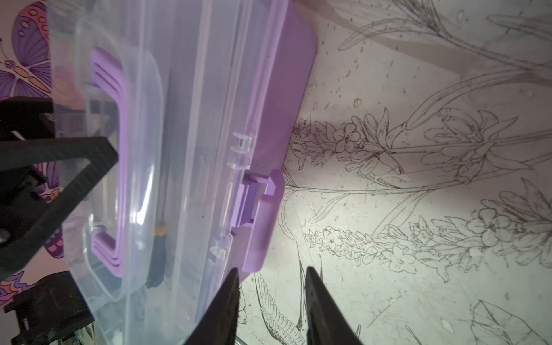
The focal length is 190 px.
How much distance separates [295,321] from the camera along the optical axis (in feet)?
0.682

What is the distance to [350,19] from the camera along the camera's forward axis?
5.80 inches

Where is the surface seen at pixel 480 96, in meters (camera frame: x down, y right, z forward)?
(-0.040, 0.126, 0.116)

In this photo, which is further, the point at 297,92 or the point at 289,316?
the point at 289,316

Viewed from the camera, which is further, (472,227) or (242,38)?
(472,227)

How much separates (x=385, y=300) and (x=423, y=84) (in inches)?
6.11

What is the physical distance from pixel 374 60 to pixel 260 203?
5.05 inches

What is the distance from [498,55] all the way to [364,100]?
71 millimetres

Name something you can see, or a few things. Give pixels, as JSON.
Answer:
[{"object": "purple latch", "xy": [260, 194]}]

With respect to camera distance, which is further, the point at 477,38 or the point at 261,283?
the point at 261,283

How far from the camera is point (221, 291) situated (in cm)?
7.7

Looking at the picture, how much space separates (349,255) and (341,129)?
0.334 feet

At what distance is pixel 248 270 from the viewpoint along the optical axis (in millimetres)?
117

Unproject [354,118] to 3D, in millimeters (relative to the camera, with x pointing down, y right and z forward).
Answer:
(-38, 66, 154)

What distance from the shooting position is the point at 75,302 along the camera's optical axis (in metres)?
0.321

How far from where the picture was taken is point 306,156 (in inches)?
7.05

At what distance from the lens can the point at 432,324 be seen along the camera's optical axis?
0.142 metres

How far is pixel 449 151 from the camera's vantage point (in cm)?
12.6
